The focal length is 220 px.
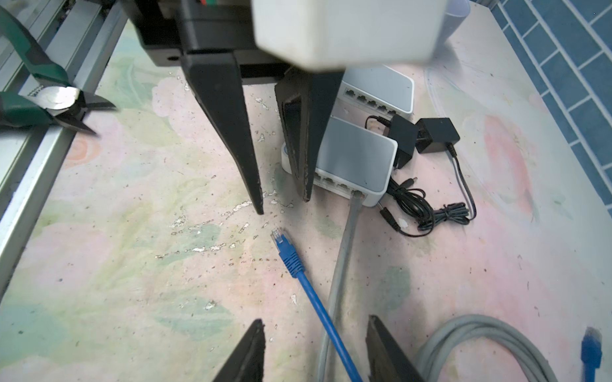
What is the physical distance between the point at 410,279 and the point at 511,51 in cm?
60.7

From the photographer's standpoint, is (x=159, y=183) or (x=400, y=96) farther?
(x=400, y=96)

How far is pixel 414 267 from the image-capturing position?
0.720 feet

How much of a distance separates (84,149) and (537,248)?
502 mm

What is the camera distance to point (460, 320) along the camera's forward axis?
0.193 meters

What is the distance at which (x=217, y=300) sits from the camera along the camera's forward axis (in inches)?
6.60

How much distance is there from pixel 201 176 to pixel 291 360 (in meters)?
0.161

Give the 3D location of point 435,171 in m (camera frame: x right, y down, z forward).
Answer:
(0.167, -0.024, 0.285)

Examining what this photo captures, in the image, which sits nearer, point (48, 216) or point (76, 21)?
point (48, 216)

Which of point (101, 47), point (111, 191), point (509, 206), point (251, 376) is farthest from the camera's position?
point (509, 206)

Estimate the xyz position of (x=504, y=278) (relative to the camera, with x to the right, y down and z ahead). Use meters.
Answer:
(0.227, 0.093, 0.242)

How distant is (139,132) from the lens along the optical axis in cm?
20.9

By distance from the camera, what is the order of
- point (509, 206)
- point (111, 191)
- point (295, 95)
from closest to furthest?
point (295, 95), point (111, 191), point (509, 206)

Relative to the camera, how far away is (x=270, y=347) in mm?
162

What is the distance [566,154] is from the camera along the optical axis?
39.0 cm

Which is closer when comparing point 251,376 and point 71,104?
point 251,376

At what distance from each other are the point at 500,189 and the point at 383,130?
0.187 metres

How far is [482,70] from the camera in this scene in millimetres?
436

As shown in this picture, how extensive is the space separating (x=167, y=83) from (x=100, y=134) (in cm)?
7.8

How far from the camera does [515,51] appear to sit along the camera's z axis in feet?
1.804

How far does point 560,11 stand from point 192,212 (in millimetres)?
792

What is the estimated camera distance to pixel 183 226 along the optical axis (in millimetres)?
184

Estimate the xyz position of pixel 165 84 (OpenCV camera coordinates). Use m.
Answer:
(-0.144, -0.102, 0.238)
